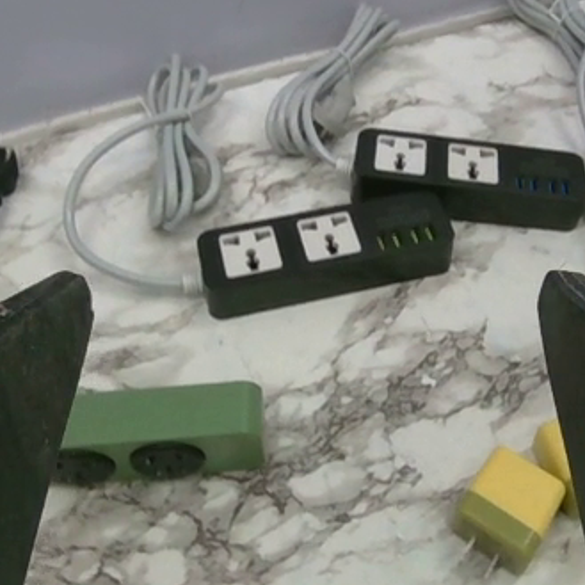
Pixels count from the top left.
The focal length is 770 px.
Q: Okay, the black power strip located at (518,185) versus the yellow plug located at (507,505): which one's closer to the camera?
A: yellow plug
Q: How wide does the yellow plug located at (507,505) measure? Give it in inches. Just the number.
A: 1.5
